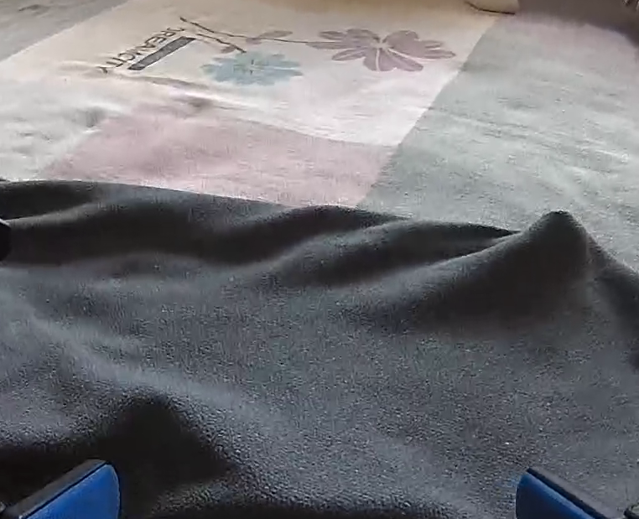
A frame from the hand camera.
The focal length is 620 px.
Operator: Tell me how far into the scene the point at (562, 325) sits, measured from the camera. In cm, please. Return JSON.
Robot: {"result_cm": 22.3}
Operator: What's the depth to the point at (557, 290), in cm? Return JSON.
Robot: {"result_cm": 23.4}
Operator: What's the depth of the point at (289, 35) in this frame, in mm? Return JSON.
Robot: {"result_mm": 501}
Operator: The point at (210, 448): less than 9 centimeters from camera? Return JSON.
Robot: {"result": false}
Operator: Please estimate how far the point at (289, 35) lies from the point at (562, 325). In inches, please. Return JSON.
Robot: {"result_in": 14.5}
